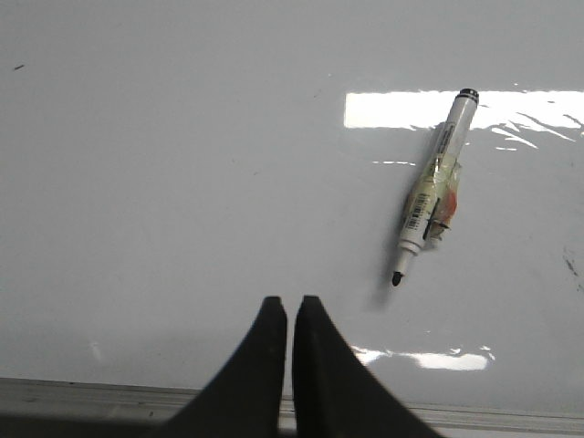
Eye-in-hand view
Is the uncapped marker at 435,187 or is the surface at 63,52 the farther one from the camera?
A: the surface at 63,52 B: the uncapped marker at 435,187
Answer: A
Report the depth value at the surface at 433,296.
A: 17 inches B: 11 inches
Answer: B
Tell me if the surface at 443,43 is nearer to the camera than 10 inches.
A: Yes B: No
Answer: B
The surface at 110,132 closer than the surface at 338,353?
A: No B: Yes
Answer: A
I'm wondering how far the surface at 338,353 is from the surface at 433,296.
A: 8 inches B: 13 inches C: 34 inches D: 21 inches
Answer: A
